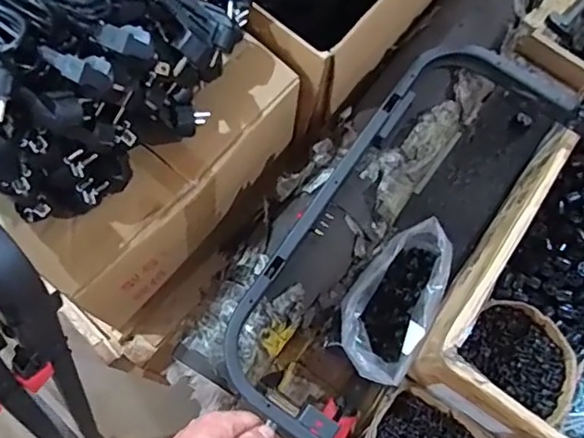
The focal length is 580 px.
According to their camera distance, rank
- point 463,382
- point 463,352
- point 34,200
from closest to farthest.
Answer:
point 34,200
point 463,382
point 463,352

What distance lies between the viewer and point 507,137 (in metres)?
0.928

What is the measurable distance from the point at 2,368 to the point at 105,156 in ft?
0.815

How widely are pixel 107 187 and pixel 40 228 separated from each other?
0.271 ft

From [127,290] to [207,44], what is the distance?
0.933 feet

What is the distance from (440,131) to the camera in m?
0.719

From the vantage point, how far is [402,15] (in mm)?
737

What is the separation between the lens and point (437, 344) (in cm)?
66.5

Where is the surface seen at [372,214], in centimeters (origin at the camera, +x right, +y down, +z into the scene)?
(9.5, -0.3, 68.6)

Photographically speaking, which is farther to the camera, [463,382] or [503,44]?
[503,44]

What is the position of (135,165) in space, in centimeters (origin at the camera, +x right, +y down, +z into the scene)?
(-16.7, -5.5, 61.8)

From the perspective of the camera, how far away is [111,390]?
1094 mm

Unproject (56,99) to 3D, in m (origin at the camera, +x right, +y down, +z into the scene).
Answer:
(-0.189, -0.095, 0.469)

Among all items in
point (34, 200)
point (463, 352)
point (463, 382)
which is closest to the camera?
point (34, 200)

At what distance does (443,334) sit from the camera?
66.6 cm

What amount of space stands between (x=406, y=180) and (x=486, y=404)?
0.276 meters

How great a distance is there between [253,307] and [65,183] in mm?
226

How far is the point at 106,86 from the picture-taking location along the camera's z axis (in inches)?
18.84

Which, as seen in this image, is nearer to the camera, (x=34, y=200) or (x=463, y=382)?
(x=34, y=200)

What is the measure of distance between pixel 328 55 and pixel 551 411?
1.676ft

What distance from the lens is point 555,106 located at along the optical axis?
69.2 centimetres

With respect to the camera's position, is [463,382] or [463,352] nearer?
[463,382]

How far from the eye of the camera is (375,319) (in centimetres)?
79.7
